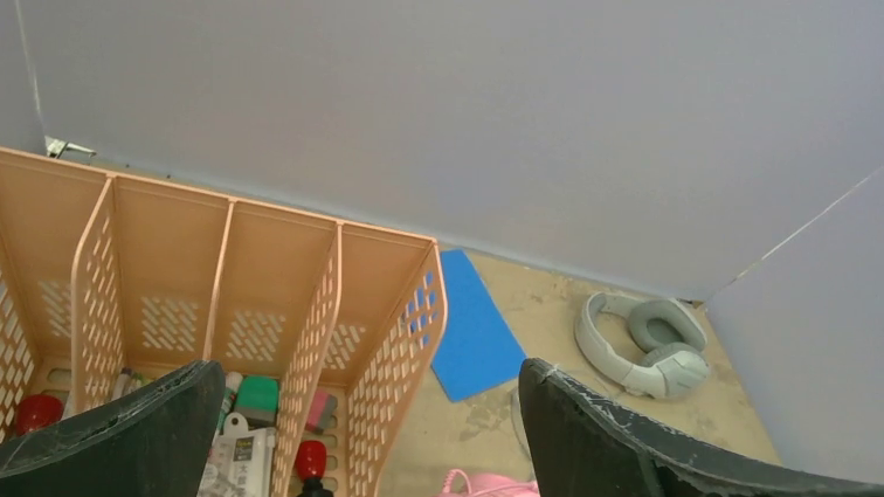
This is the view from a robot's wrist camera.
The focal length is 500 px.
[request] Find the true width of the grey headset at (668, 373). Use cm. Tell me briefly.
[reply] The grey headset at (668, 373) has a width of 18.5 cm.
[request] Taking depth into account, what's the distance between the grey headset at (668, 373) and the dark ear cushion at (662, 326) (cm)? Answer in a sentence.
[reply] Measured in 3D, the distance from the grey headset at (668, 373) to the dark ear cushion at (662, 326) is 11.7 cm.
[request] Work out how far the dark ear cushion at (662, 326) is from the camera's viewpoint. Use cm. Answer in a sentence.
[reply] From the viewpoint of this photo, the dark ear cushion at (662, 326) is 81.7 cm away.
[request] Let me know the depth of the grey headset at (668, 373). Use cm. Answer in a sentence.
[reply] The distance from the camera to the grey headset at (668, 373) is 72.5 cm.
